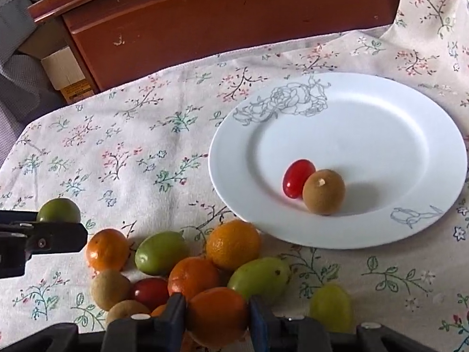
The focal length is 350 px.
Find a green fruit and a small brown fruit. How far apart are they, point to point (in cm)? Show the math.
Green fruit: pixel (265, 277), depth ≈ 18.9 cm
Small brown fruit: pixel (323, 188), depth ≈ 20.8 cm
Gap in the image plane ≈ 6.4 cm
Depth gap = 20.8 − 18.9 = 1.9 cm
Distance = √(gap in the image plane² + depth gap²) = √(6.4² + 1.9²) = 6.7 cm
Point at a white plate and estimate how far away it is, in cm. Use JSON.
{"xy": [396, 149], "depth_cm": 24.3}
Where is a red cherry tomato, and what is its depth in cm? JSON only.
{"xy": [299, 171], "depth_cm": 23.2}
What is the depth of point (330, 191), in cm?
20.7
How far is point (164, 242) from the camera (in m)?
0.226
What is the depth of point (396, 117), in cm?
26.3
